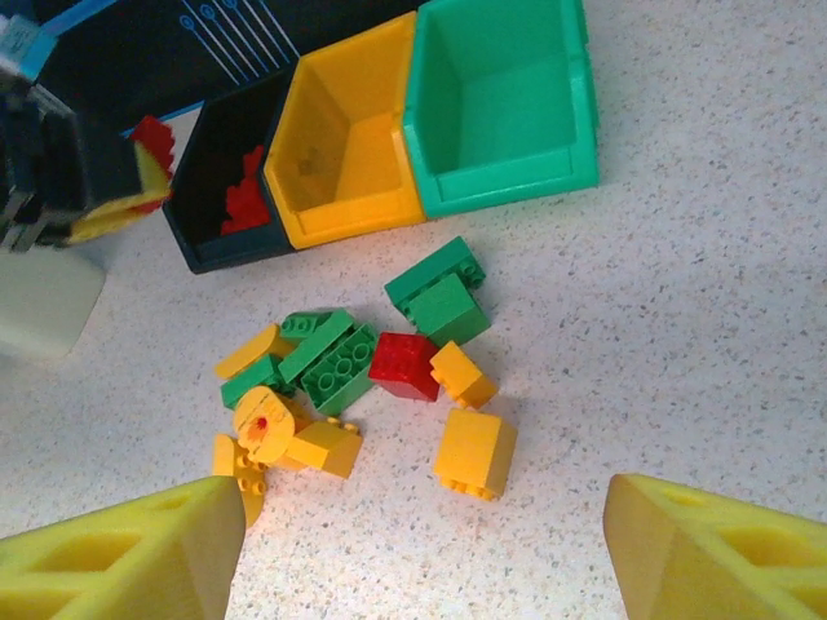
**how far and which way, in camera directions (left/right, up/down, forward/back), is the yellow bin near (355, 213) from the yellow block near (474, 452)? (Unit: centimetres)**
Left 7.7 cm, up 15.2 cm, forward 11.7 cm.

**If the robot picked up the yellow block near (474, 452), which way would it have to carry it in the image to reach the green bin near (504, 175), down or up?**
Up.

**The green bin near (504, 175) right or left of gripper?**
Right.

